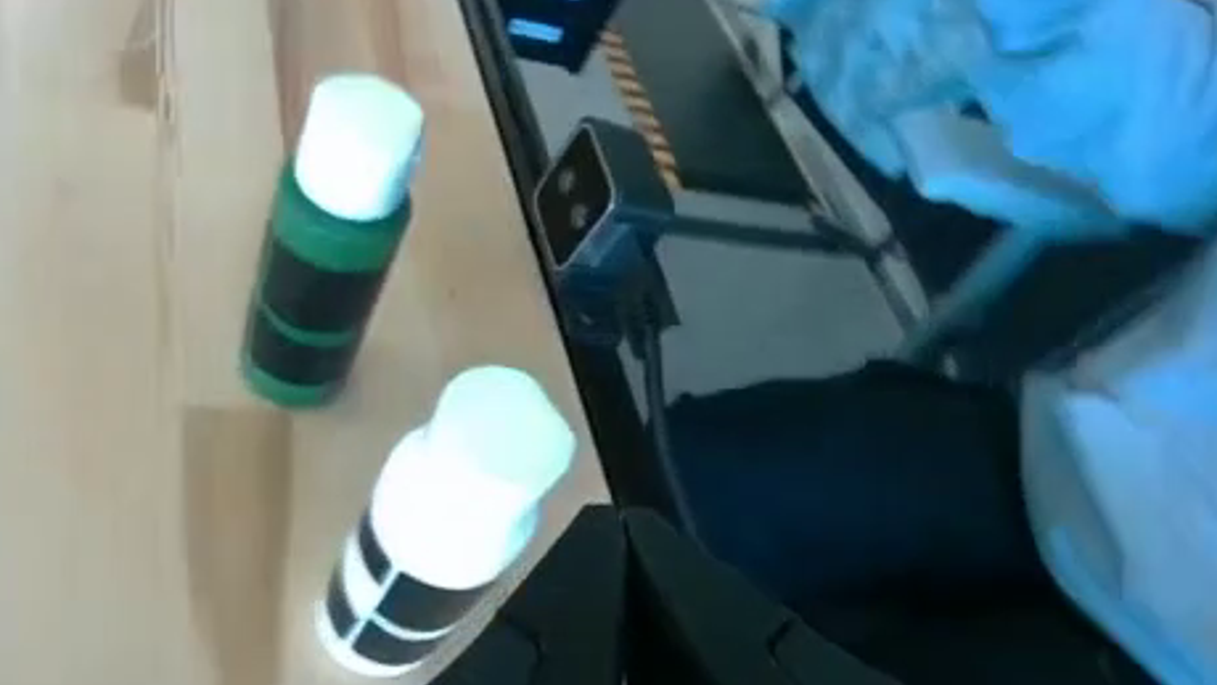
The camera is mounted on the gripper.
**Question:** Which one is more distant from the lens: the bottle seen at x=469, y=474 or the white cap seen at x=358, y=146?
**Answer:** Looks like the white cap.

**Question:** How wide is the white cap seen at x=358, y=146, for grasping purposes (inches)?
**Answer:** Around 1.0 in, I'd say.

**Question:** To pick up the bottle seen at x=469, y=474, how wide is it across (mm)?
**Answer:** Probably around 33 mm.

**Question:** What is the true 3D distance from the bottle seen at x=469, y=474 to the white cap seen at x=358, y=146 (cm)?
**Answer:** 8.2 cm

